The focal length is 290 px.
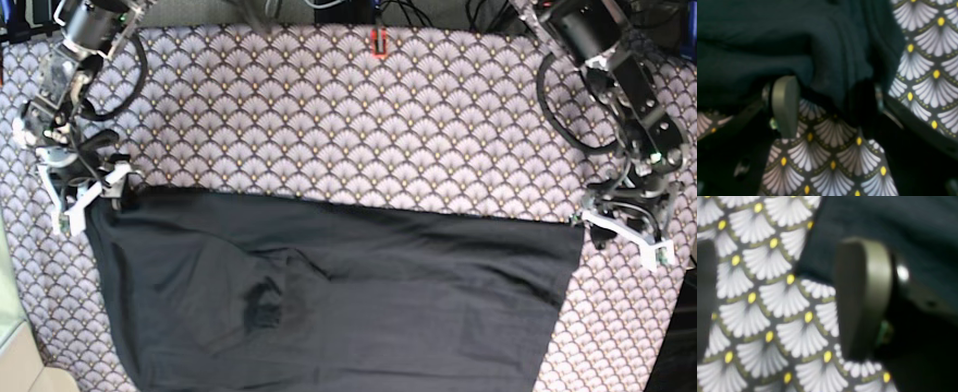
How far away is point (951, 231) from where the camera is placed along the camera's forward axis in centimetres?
20.5

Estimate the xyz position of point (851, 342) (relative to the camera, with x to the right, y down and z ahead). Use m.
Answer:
(0.007, 0.015, 0.097)

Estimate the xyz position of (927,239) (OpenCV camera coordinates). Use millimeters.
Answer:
(63, -36, 202)

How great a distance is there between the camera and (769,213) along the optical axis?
197 millimetres

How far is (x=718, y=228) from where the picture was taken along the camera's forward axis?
19.0cm

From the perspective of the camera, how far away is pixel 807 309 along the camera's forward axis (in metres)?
0.191

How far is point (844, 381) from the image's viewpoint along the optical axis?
0.611 ft

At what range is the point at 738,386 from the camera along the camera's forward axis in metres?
0.175

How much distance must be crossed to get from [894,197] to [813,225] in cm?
5.9

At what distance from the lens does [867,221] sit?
0.200m

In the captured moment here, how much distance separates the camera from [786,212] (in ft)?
0.655

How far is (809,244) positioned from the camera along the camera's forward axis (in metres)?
0.194

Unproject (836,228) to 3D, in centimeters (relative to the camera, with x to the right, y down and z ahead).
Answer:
(0.5, -4.4, 19.7)
